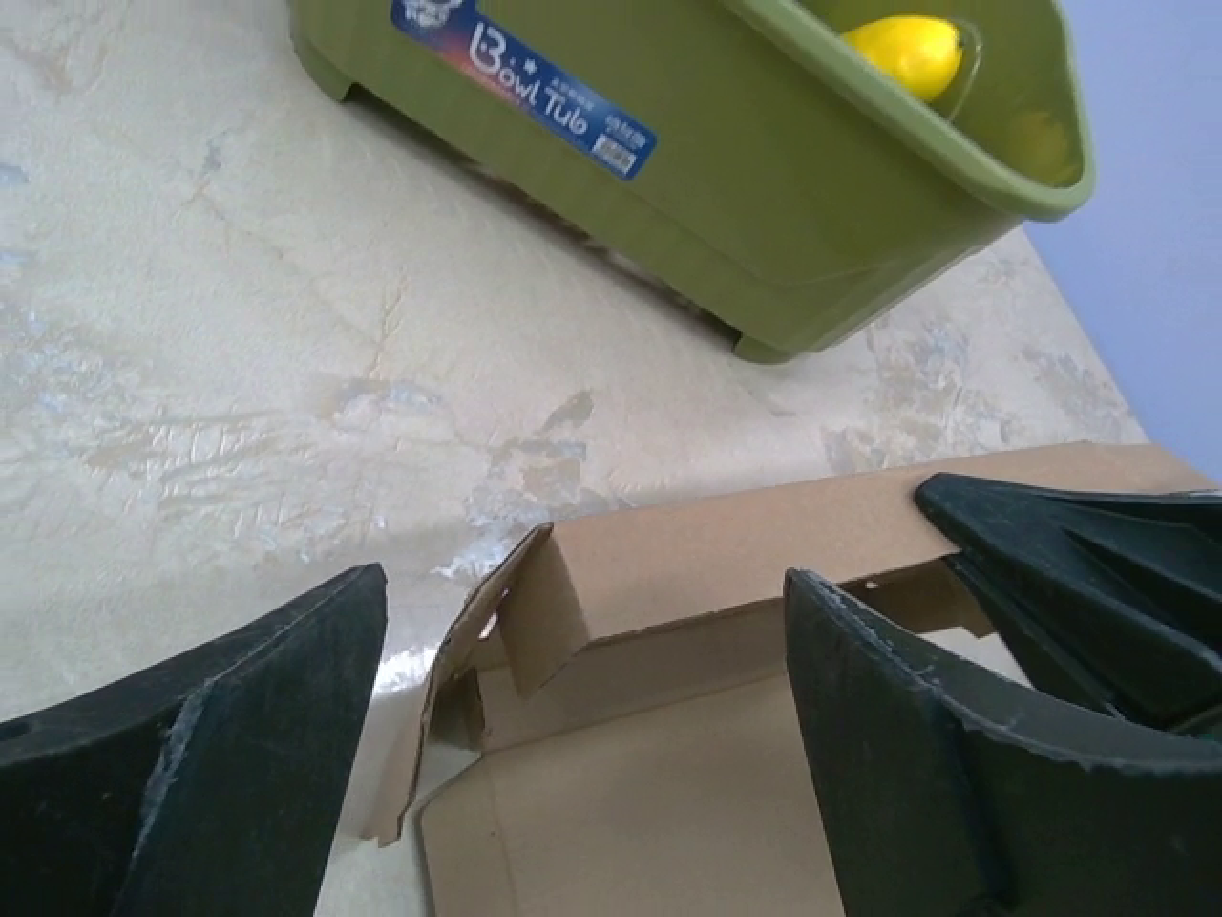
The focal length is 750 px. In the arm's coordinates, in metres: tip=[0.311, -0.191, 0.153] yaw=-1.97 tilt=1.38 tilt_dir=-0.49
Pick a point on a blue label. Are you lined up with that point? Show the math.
Blue label: pixel (596, 142)
Where the gripper would land if it went straight down: (417, 716)
Error right in the image ≈ 0.028 m
Error up in the image ≈ 0.229 m
Image right, in the arm's axes = (cos(yaw), sin(yaw)) = (cos(-1.97), sin(-1.97)) = (-0.389, -0.921)
Image up, in the arm's axes = (-sin(yaw), cos(yaw)) = (0.921, -0.389)
Move = error right · image right + error up · image up = 0.028 · (-0.389, -0.921) + 0.229 · (0.921, -0.389) = (0.200, -0.115) m
Target = tip + move = (0.311, -0.191) + (0.200, -0.115) = (0.511, -0.306) m
Distance to move = √(0.200² + (-0.115)²) = 0.231 m
Lined up (within 0.02 m)? 0.231 ≥ 0.02, so no
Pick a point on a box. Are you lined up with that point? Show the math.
Box: pixel (634, 782)
Where the gripper would land if it went straight down: (417, 716)
Error right in the image ≈ 0.086 m
Error up in the image ≈ -0.017 m
Image right, in the arm's axes = (cos(yaw), sin(yaw)) = (cos(-1.97), sin(-1.97)) = (-0.389, -0.921)
Image up, in the arm's axes = (-sin(yaw), cos(yaw)) = (0.921, -0.389)
Move = error right · image right + error up · image up = 0.086 · (-0.389, -0.921) + (-0.017) · (0.921, -0.389) = (-0.049, -0.073) m
Target = tip + move = (0.311, -0.191) + (-0.049, -0.073) = (0.262, -0.264) m
Distance to move = √((-0.049)² + (-0.073)²) = 0.088 m
Lined up (within 0.02 m)? 0.088 ≥ 0.02, so no
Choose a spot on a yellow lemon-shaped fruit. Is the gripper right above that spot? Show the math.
Yellow lemon-shaped fruit: pixel (913, 48)
Where the gripper would land if it went straight down: (417, 716)
Error right in the image ≈ 0.203 m
Error up in the image ≈ 0.362 m
Image right, in the arm's axes = (cos(yaw), sin(yaw)) = (cos(-1.97), sin(-1.97)) = (-0.389, -0.921)
Image up, in the arm's axes = (-sin(yaw), cos(yaw)) = (0.921, -0.389)
Move = error right · image right + error up · image up = 0.203 · (-0.389, -0.921) + 0.362 · (0.921, -0.389) = (0.254, -0.328) m
Target = tip + move = (0.311, -0.191) + (0.254, -0.328) = (0.565, -0.519) m
Distance to move = √(0.254² + (-0.328)²) = 0.415 m
Lined up (within 0.02 m)? 0.415 ≥ 0.02, so no
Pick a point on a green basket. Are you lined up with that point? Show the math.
Green basket: pixel (778, 182)
Where the gripper would land if it went straight down: (417, 716)
Error right in the image ≈ 0.096 m
Error up in the image ≈ 0.204 m
Image right, in the arm's axes = (cos(yaw), sin(yaw)) = (cos(-1.97), sin(-1.97)) = (-0.389, -0.921)
Image up, in the arm's axes = (-sin(yaw), cos(yaw)) = (0.921, -0.389)
Move = error right · image right + error up · image up = 0.096 · (-0.389, -0.921) + 0.204 · (0.921, -0.389) = (0.151, -0.168) m
Target = tip + move = (0.311, -0.191) + (0.151, -0.168) = (0.462, -0.359) m
Distance to move = √(0.151² + (-0.168)²) = 0.226 m
Lined up (within 0.02 m)? 0.226 ≥ 0.02, so no
